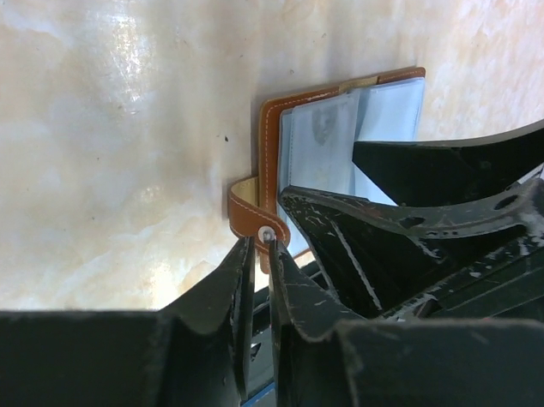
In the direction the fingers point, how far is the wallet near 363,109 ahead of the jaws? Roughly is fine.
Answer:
The wallet near 363,109 lies ahead of the gripper tips, along the gripper axis, by 4 inches.
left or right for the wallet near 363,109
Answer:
In this image, the wallet near 363,109 sits on the gripper's right.
